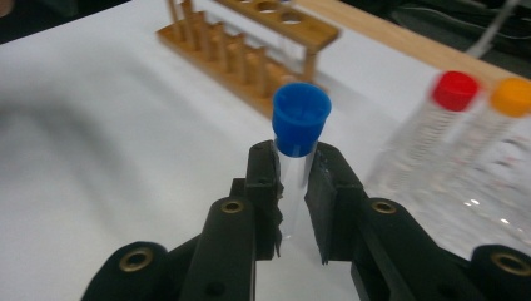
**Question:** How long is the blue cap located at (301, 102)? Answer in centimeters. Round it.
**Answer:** 2 cm.

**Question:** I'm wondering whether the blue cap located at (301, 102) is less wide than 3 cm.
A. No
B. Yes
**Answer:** B.

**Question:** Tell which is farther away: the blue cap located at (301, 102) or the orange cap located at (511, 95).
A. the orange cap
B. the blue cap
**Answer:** A.

